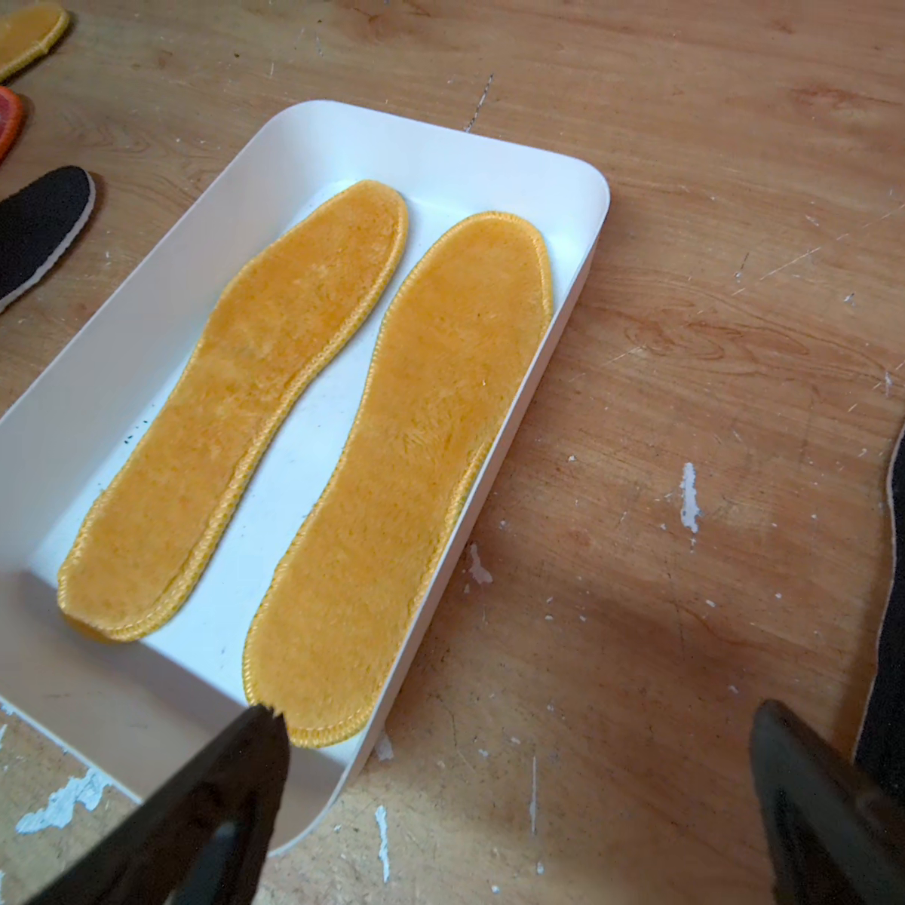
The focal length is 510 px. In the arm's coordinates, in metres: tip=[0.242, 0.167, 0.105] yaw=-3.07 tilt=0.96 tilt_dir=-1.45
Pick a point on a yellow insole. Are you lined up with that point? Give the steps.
Yellow insole: pixel (295, 303)
Going straight down, the gripper lands at: (534, 731)
Error right in the image ≈ -0.115 m
Error up in the image ≈ 0.173 m
Image right, in the arm's axes = (cos(yaw), sin(yaw)) = (cos(-3.07), sin(-3.07)) = (-0.997, -0.072)
Image up, in the arm's axes = (-sin(yaw), cos(yaw)) = (0.072, -0.997)
Move = error right × image right + error up × image up = -0.115 × (-0.997, -0.072) + 0.173 × (0.072, -0.997) = (0.127, -0.164) m
Goal = tip + move = (0.242, 0.167) + (0.127, -0.164) = (0.369, 0.003) m
Distance to move = √(0.127² + (-0.164)²) = 0.207 m
Lined up (within 0.02 m)? 0.207 ≥ 0.02, so no
